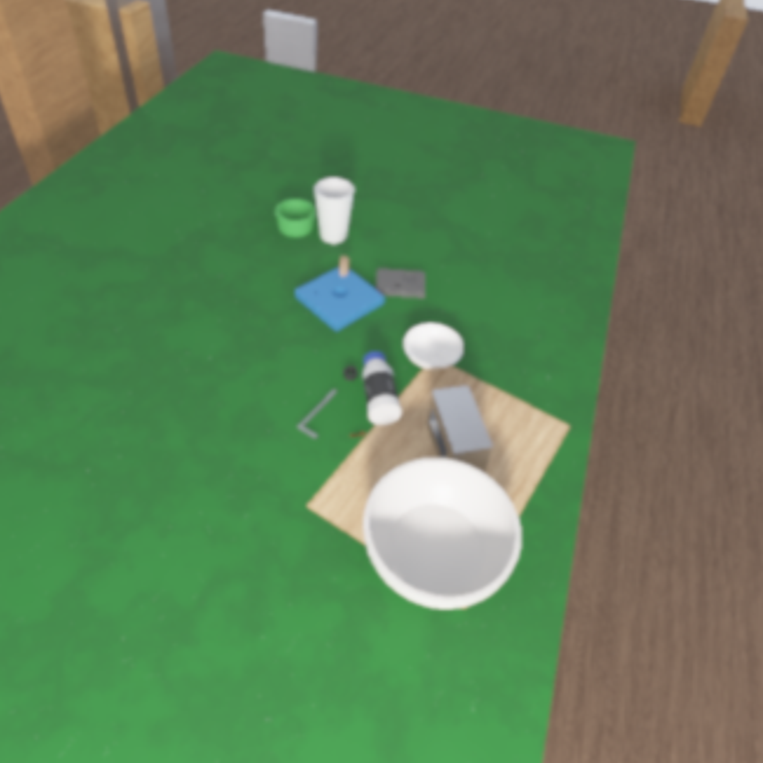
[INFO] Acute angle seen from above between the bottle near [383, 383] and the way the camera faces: 13 degrees
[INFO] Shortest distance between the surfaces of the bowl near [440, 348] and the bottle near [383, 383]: 0.036 meters
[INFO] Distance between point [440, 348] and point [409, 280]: 0.159 meters
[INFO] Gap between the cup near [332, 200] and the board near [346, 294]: 0.080 meters
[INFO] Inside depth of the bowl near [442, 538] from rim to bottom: 0.052 meters
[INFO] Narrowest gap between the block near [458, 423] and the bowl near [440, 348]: 0.078 meters
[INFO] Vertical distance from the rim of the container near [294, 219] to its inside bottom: 0.029 meters
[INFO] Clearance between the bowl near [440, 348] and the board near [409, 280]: 0.088 meters
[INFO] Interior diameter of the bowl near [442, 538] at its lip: 0.166 meters
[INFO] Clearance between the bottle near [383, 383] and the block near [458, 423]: 0.037 meters
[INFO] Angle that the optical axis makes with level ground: 49 degrees
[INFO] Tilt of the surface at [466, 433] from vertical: 90 degrees
